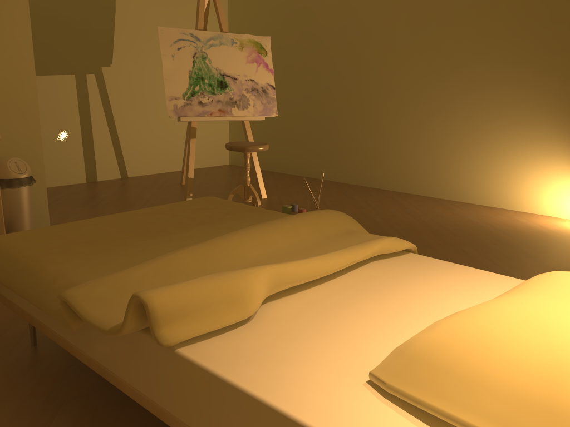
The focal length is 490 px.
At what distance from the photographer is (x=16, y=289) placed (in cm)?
151

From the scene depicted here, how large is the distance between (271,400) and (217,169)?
531 centimetres

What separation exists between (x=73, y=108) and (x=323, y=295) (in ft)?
14.0

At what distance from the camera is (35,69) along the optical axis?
4.54m

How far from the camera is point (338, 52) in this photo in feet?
17.0

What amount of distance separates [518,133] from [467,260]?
1765 mm

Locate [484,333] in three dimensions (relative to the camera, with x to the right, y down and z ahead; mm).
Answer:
(376, 226, 931)

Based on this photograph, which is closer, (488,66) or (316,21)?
(488,66)

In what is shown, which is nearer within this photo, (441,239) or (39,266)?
(39,266)

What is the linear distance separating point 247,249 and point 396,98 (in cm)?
365

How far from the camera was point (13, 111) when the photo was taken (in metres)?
3.16

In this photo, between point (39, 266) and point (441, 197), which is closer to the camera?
point (39, 266)

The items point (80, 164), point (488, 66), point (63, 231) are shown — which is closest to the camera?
point (63, 231)

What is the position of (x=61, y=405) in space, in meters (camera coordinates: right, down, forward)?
(-0.69, 0.60, 1.53)

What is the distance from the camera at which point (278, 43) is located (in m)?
5.68

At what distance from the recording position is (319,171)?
18.4 feet

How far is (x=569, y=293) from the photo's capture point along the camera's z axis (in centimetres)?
106

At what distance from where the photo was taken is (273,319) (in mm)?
1276

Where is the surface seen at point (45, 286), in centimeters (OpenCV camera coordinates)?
(-69, 21, 143)

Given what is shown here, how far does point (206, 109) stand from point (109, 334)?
3.21m

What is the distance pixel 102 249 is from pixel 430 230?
255cm

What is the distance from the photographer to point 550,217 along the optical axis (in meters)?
4.05

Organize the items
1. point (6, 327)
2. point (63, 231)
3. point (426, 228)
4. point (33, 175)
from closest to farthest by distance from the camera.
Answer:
1. point (63, 231)
2. point (6, 327)
3. point (33, 175)
4. point (426, 228)
